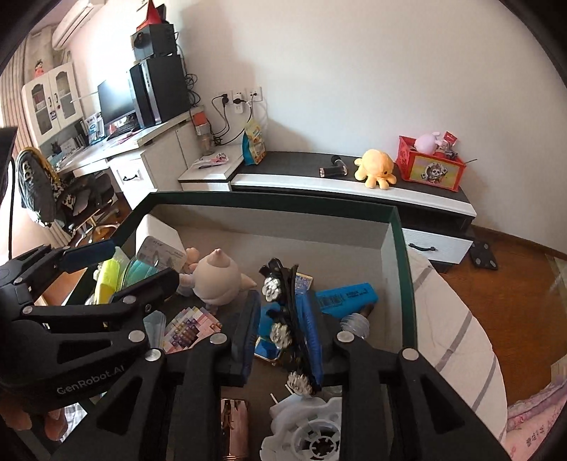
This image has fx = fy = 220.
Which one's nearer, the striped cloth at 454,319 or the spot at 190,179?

striped cloth at 454,319

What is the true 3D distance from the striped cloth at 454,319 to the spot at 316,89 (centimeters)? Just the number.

109.4

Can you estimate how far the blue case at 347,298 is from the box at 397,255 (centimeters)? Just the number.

5.2

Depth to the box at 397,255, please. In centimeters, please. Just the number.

15.3

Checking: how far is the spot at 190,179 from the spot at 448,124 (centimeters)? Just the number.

136.9

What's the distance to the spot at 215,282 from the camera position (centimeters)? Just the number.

14.9

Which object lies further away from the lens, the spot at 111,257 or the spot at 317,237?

spot at 317,237

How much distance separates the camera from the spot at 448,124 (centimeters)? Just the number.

75.2

